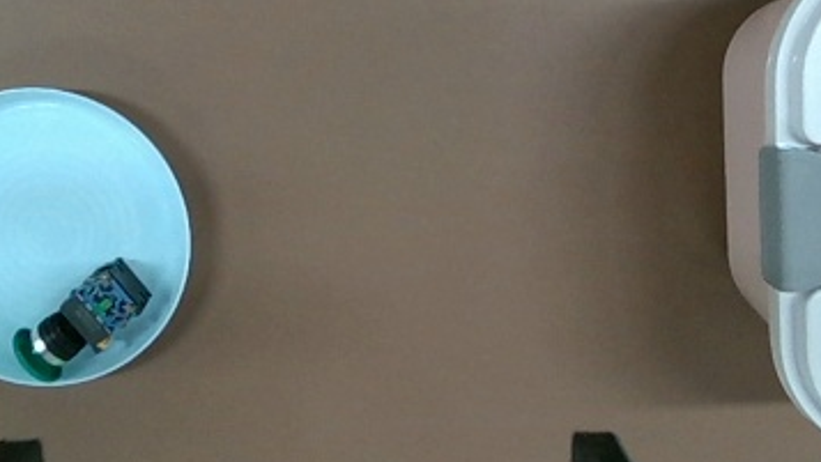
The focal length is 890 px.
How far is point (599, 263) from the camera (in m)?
0.550
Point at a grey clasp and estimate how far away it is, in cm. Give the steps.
Pixel: (801, 219)
Edge pixels: (804, 145), (804, 293)
Apparent span = 293 - 145 = 148 px
True span ≈ 6.6 cm
Depth = focal length × true span / apparent span = 890 × 6.6 / 148 = 39.7 cm
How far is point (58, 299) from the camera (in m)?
0.558
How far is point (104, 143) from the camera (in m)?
0.545
